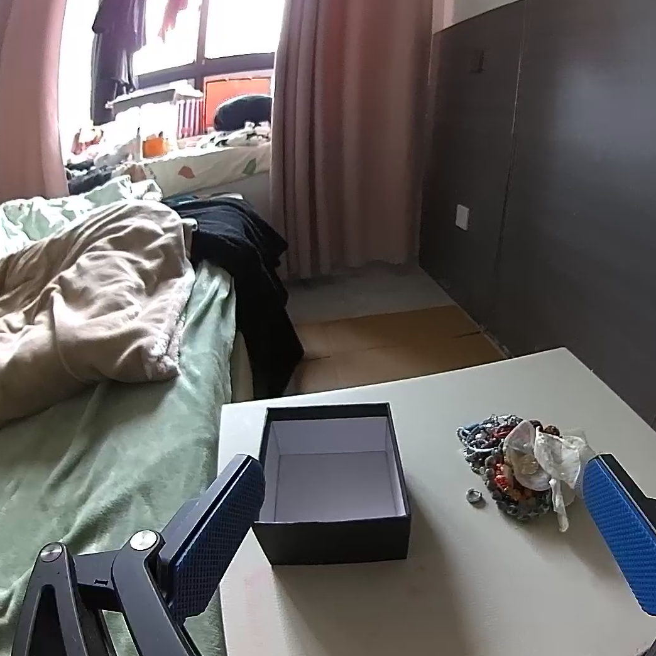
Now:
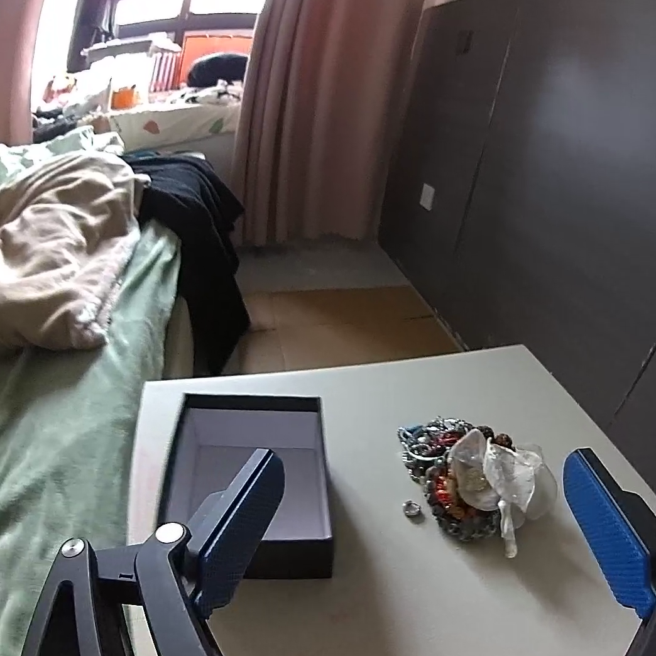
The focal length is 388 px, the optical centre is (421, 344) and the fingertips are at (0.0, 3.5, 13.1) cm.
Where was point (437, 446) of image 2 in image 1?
[492, 439]
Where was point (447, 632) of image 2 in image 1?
[509, 600]
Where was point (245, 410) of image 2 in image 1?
[322, 419]
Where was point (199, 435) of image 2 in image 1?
[280, 445]
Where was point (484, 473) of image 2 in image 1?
[535, 457]
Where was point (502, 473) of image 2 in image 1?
[551, 455]
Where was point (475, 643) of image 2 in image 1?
[536, 609]
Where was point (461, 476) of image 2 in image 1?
[516, 462]
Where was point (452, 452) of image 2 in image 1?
[506, 442]
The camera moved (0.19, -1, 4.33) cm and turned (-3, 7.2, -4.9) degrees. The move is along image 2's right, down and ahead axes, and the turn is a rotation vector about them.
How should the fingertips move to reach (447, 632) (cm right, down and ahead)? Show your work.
Match in image 1: (509, 600)
Lens distortion: too large to triangulate
Depth ≈ 19.3 cm
Right of the camera ≈ 1.6 cm
Down from the camera ≈ 18.0 cm
From the fingertips = (right, down, depth) - fingertips = (1.6, 18.0, 19.3) - (0.0, 3.5, 13.1) = (1.6, 14.5, 6.2) cm
Between the fingers? no
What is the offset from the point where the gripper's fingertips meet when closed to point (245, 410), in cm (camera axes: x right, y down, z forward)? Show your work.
Match in image 1: (322, 419)
Lens distortion: too large to triangulate
Depth ≈ 25.6 cm
Right of the camera ≈ -12.7 cm
Down from the camera ≈ 4.8 cm
From the fingertips = (right, down, depth) - fingertips = (-12.7, 4.8, 25.6) - (0.0, 3.5, 13.1) = (-12.7, 1.3, 12.5) cm
Between the fingers? no
